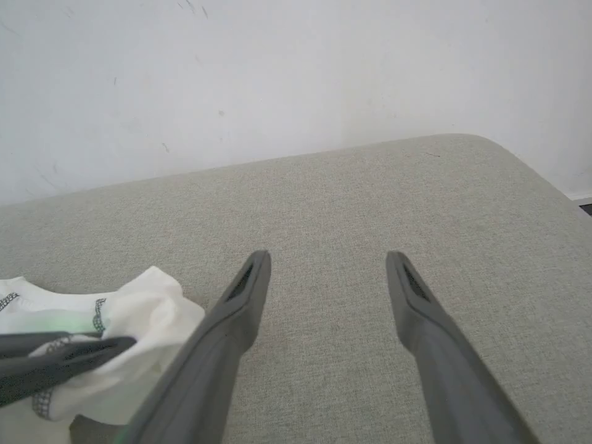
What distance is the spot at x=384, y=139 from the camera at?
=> 593 mm
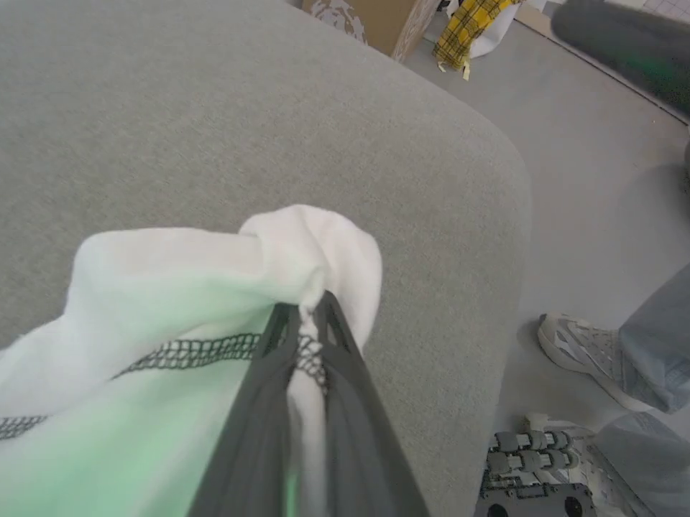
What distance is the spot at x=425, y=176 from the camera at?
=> 267 mm
